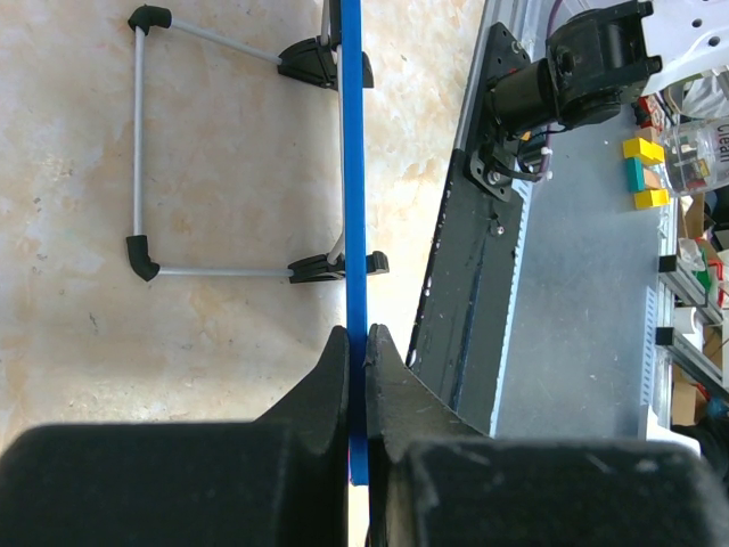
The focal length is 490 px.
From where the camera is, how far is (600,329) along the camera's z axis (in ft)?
2.12

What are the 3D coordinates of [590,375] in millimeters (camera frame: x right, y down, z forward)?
(282, 127, 613)

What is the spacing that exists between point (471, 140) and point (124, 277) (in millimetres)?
348

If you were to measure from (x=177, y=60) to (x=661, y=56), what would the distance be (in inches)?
14.15

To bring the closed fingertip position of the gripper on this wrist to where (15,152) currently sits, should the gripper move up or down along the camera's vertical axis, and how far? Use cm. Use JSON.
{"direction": "up", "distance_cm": 7.9}

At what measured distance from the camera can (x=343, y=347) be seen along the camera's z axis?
0.12 metres

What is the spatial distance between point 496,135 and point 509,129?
0.01 metres

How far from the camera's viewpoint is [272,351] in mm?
321

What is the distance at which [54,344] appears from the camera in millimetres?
240

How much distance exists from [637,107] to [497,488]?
949 mm

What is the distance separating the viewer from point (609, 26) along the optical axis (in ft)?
1.30

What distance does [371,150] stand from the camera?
0.40 meters

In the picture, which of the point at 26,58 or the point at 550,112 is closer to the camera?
the point at 26,58

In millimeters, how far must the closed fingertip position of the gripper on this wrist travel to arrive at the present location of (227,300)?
176

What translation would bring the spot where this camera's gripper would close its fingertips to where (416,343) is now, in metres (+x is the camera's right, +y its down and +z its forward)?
(0.044, 0.039, 0.263)

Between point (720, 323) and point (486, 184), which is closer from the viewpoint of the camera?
point (486, 184)

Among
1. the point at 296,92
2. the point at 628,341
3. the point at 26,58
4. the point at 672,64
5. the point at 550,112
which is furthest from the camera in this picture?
the point at 628,341

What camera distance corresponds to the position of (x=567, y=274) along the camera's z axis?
599mm

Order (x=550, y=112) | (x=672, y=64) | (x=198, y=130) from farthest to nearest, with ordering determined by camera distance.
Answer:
(x=550, y=112), (x=672, y=64), (x=198, y=130)

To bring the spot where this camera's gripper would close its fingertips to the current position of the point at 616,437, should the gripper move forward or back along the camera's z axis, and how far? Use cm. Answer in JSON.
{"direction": "back", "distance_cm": 11.6}

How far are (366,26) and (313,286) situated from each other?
0.23m

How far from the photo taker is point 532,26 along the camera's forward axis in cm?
60.6

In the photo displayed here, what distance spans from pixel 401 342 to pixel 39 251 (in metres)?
0.26

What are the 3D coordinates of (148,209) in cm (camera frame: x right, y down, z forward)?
(-12.2, -3.6, 27.7)

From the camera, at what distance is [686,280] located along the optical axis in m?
0.83

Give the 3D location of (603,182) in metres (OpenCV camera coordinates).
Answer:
(0.339, -0.129, 0.698)

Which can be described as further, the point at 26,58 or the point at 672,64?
the point at 672,64
